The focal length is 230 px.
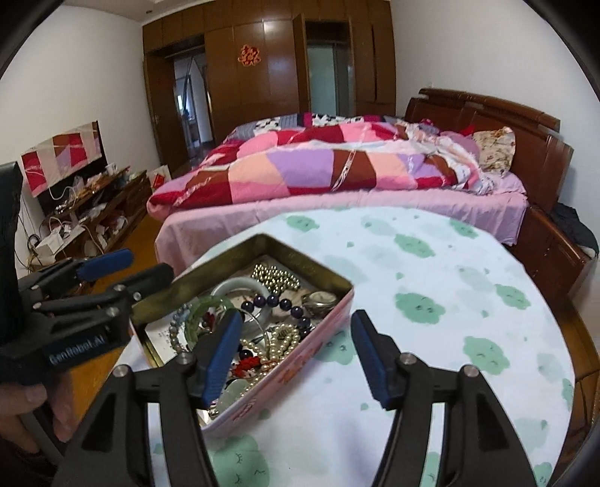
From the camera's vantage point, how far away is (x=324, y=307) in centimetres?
23.1

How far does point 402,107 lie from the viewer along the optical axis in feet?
8.170

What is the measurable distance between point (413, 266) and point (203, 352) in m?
0.291

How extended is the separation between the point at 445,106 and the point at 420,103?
438 millimetres

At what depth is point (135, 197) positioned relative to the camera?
1.741 m

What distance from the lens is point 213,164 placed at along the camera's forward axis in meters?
1.051

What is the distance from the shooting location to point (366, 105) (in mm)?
2596

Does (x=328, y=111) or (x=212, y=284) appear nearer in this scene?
(x=212, y=284)

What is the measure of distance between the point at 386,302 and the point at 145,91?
3629 millimetres

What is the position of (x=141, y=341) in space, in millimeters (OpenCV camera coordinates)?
(-151, 85, 182)

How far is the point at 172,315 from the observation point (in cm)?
23.8

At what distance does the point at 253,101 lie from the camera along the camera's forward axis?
2555 millimetres

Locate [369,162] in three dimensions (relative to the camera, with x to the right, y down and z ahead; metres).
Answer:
(0.310, -0.380, 0.840)

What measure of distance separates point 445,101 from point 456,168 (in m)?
1.403

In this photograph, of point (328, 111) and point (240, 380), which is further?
point (328, 111)

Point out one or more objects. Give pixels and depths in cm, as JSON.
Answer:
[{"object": "cloud-print tablecloth", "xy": [431, 300], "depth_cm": 24.2}]

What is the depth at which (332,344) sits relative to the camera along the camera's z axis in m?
0.218

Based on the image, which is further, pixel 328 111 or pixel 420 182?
pixel 328 111
